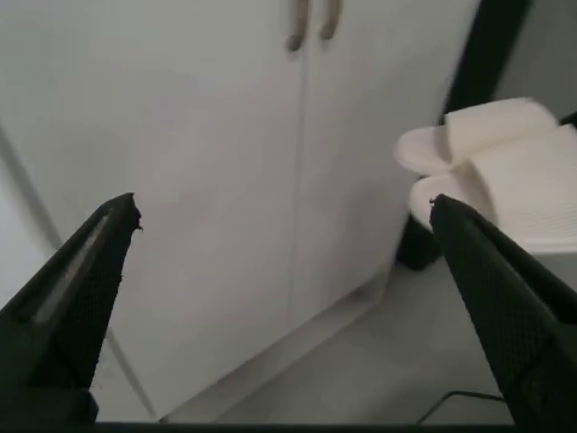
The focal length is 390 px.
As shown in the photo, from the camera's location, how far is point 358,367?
67.6 cm

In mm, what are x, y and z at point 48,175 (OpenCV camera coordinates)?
(-109, -19, 166)

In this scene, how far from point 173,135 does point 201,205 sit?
5.6 centimetres

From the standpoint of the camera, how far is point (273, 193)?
298 millimetres

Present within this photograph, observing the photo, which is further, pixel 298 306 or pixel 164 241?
pixel 298 306

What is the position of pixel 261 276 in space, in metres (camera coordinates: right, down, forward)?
(-0.026, 0.053, 0.348)

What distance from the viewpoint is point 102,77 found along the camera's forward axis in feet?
0.541

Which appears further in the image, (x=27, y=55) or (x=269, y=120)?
(x=269, y=120)

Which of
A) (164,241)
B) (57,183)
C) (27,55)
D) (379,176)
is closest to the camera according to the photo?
(27,55)

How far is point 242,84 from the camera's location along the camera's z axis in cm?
22.7

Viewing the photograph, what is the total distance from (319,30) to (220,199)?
125 millimetres

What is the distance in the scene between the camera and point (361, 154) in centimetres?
36.4

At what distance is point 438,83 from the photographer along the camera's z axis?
408mm

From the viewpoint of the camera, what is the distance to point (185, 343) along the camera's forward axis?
316mm

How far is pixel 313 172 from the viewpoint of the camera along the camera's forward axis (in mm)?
323

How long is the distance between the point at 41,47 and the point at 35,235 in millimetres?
85

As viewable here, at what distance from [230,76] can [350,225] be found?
0.802 ft

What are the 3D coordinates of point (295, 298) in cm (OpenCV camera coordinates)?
(0.5, 8.9, 42.4)

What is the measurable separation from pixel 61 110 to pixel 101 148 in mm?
26

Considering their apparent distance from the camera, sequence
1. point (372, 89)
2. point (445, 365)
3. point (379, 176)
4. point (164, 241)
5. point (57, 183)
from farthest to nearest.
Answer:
point (445, 365) > point (379, 176) > point (372, 89) > point (164, 241) > point (57, 183)

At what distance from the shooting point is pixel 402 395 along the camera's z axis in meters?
0.654

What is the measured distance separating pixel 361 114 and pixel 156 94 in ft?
0.634

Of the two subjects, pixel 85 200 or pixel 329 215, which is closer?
pixel 85 200
